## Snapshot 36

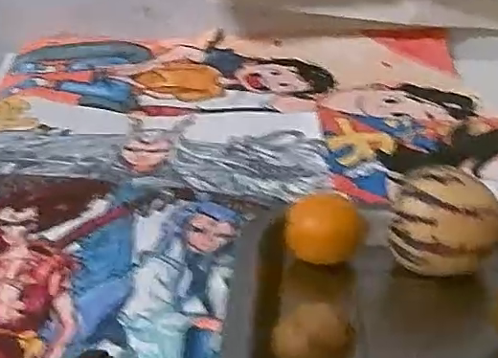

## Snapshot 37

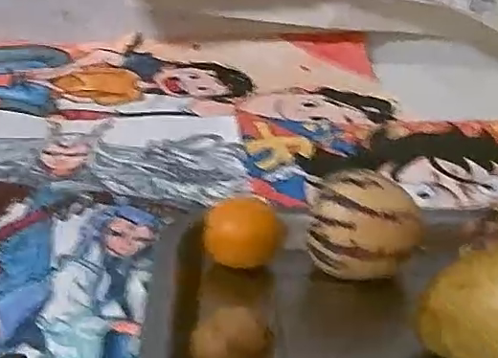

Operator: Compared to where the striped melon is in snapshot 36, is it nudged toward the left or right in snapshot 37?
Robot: left
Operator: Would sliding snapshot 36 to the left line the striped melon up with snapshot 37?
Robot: yes
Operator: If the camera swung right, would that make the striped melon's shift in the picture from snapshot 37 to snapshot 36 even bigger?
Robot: no
